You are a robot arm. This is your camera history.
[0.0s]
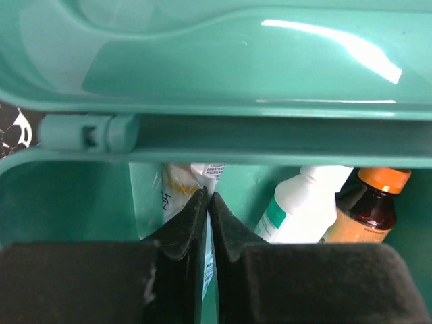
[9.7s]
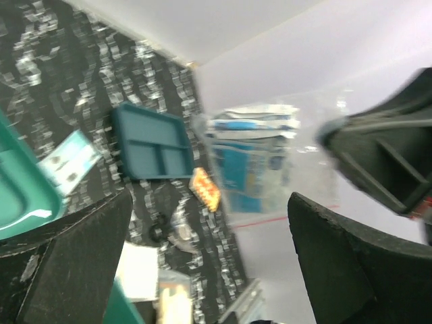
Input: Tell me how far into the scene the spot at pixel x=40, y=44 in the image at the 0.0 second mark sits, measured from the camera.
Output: Approximately 2.7in.
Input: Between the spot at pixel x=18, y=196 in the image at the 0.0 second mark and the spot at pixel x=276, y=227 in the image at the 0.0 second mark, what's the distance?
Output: Approximately 6.0in.
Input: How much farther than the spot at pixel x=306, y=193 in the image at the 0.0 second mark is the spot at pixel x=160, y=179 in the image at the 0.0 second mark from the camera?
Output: Approximately 1.3in.
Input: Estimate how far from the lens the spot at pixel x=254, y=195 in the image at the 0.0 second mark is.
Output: Approximately 8.6in.
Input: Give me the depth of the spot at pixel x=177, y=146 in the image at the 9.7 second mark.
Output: Approximately 25.4in.
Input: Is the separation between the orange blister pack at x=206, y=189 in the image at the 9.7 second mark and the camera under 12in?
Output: No.
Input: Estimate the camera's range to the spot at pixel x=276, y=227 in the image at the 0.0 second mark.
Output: Approximately 7.3in.
